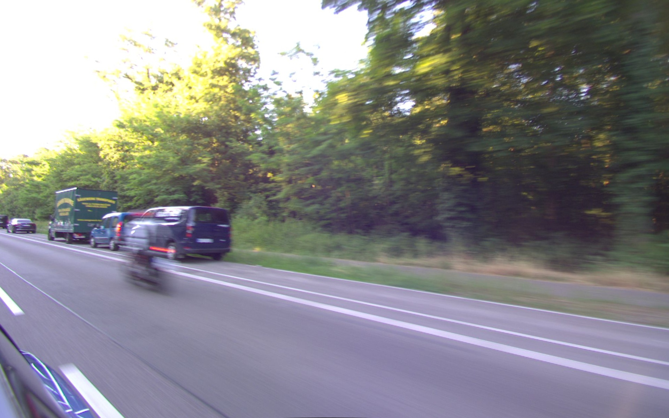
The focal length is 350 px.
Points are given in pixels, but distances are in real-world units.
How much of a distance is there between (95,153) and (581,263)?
48567 millimetres

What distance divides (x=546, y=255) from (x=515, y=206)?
830 cm

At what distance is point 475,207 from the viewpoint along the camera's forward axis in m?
13.1

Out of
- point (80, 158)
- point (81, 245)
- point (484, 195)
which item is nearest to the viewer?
point (484, 195)

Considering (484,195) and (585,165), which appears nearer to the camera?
(484,195)

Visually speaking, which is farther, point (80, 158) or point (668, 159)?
point (80, 158)

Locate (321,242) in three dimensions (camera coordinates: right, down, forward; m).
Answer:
(-0.33, 1.46, 15.09)

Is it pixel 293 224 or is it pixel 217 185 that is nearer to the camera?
pixel 293 224

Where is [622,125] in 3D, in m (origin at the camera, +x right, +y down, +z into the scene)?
(7.98, -2.17, 9.46)

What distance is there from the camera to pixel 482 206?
12.6 m

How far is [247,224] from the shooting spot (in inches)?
825

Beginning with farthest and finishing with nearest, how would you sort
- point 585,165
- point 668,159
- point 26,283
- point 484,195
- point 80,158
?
point 80,158 → point 585,165 → point 484,195 → point 668,159 → point 26,283

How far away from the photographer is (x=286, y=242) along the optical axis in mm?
16985

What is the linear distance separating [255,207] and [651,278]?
61.6ft

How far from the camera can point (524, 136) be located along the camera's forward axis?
32.2 feet

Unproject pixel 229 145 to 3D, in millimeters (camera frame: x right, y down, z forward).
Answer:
(-7459, -4546, 25985)

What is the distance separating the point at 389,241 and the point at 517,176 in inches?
258

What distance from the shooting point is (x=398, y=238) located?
14.1 meters

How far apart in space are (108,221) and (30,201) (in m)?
60.0

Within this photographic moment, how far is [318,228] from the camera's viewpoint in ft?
60.1

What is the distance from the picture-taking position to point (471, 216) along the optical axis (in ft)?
41.5

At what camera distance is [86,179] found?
3885cm

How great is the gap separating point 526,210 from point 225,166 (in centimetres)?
2265
